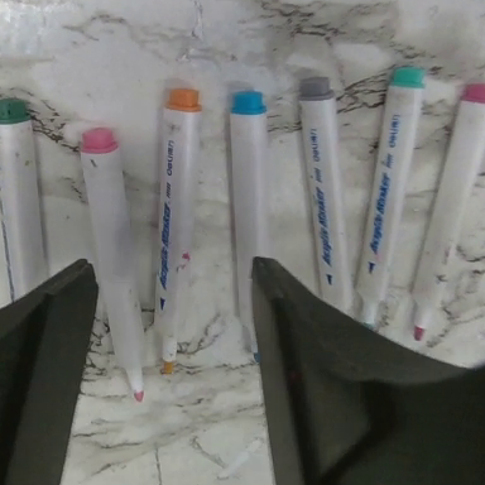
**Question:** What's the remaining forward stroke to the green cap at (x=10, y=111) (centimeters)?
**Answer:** 4.1 centimeters

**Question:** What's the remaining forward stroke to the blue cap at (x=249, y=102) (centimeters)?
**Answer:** 5.5 centimeters

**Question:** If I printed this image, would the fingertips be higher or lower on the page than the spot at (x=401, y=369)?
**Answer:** higher

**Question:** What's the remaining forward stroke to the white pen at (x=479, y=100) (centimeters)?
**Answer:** 7.0 centimeters

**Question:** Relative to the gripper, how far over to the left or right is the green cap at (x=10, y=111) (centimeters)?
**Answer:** left 5.0 centimeters

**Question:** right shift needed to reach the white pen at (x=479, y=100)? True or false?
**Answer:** true

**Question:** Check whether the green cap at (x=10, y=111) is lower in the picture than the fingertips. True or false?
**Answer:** false

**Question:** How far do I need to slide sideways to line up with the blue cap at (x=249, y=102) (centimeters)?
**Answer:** right 2.6 centimeters

